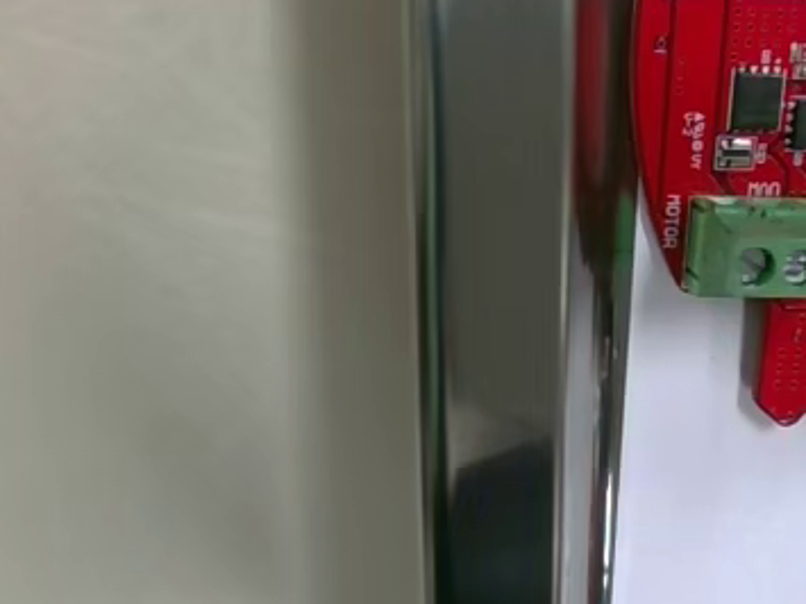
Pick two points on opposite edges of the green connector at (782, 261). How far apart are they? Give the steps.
True span: about 1.2 cm
Edge pixels: (782, 198), (782, 298)
Apparent span = 298 - 198 = 100 px
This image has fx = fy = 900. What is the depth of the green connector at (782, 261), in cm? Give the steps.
Depth = focal length * true span / apparent span = 900 * 1.2 / 100 = 10.8 cm
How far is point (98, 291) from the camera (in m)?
0.096
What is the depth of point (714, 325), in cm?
11.8
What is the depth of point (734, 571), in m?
0.131
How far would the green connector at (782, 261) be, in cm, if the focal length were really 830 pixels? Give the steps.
Depth = focal length * true span / apparent span = 830 * 1.2 / 100 = 10.0 cm
